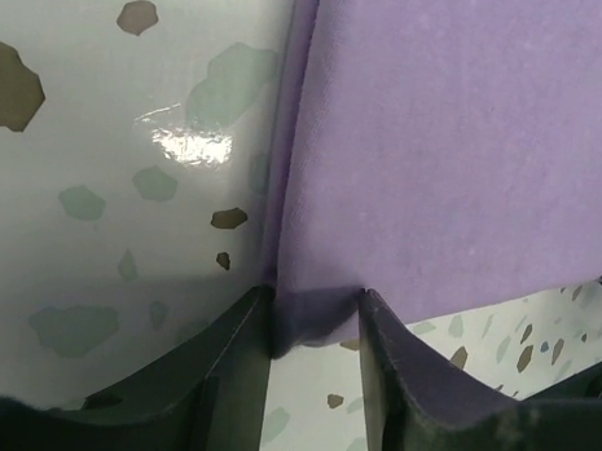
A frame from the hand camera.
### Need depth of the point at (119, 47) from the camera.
about 4.1 inches

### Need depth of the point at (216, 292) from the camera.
about 5.6 inches

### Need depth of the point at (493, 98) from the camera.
about 6.3 inches

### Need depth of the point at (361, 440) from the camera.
about 8.4 inches

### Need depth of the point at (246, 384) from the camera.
about 4.1 inches

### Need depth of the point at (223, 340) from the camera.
about 4.0 inches

